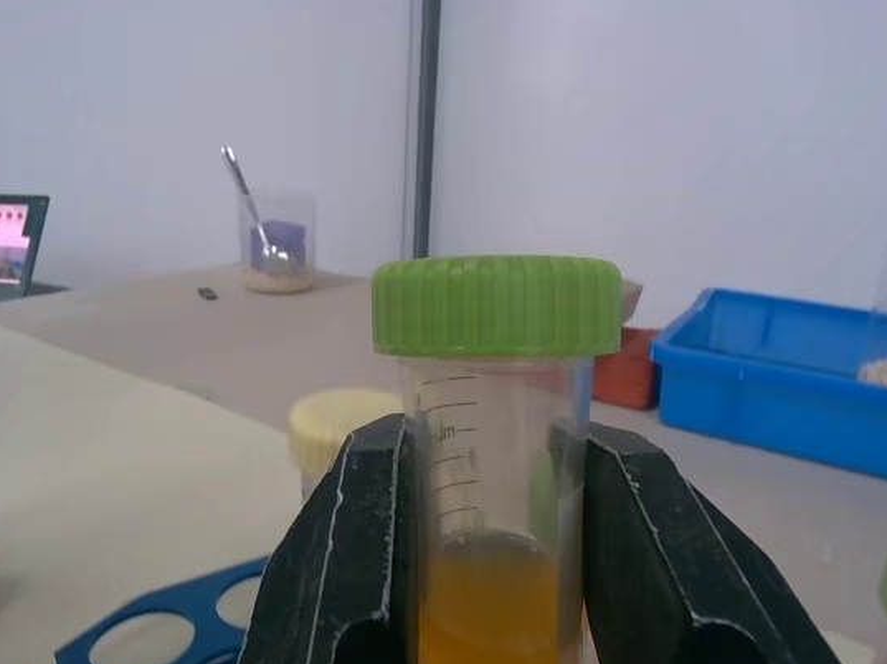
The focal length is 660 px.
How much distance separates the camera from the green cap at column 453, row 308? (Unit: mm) 75 mm or so.
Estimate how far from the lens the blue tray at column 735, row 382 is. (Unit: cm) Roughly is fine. 41 cm.
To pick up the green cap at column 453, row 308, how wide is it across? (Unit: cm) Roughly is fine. It's about 1 cm across.
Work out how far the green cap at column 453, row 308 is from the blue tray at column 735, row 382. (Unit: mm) Around 384 mm.
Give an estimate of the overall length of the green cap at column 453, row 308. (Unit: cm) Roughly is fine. About 3 cm, I think.
